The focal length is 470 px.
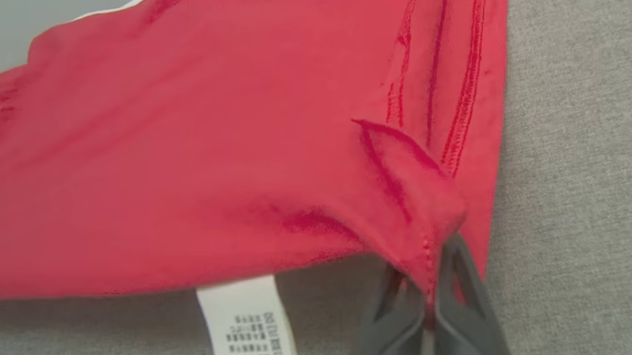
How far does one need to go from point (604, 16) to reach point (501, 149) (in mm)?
85

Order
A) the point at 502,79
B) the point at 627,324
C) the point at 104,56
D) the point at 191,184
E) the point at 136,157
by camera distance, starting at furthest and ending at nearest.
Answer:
the point at 104,56, the point at 136,157, the point at 191,184, the point at 502,79, the point at 627,324

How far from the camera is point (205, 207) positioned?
0.634ft

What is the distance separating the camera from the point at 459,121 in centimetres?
17.4

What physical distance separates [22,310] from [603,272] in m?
0.249

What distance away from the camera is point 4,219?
261mm

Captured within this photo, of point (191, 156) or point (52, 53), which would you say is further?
point (52, 53)

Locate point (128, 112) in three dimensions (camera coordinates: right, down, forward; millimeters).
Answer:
(-102, -36, 293)

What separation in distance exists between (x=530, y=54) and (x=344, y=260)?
0.119 metres

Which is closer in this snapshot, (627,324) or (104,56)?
(627,324)

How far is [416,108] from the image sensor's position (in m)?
0.180

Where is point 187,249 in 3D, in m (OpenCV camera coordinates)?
(-0.045, 0.026, 0.180)

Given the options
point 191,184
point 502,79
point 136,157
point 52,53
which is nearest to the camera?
point 502,79

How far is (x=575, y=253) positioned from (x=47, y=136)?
0.303 metres

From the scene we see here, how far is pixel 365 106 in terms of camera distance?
0.201m

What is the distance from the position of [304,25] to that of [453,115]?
0.433 feet

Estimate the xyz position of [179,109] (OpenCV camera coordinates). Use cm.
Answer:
(-7.0, -3.5, 27.1)

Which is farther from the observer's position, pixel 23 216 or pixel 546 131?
pixel 23 216

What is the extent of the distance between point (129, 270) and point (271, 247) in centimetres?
5.7

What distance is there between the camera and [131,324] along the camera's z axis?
0.204 meters

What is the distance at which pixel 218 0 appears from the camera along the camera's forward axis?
35.5 cm

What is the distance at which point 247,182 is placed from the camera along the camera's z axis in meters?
0.191

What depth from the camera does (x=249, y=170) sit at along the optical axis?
201mm
